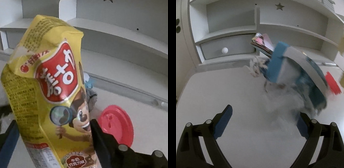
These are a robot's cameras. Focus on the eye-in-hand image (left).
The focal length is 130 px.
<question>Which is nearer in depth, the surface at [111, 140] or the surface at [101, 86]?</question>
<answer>The surface at [111, 140].</answer>
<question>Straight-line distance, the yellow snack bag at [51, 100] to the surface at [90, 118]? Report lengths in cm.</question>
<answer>Approx. 18.7 cm.</answer>
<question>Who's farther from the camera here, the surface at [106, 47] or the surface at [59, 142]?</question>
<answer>The surface at [106, 47].</answer>
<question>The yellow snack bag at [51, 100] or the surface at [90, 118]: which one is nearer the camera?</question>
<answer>The yellow snack bag at [51, 100].</answer>
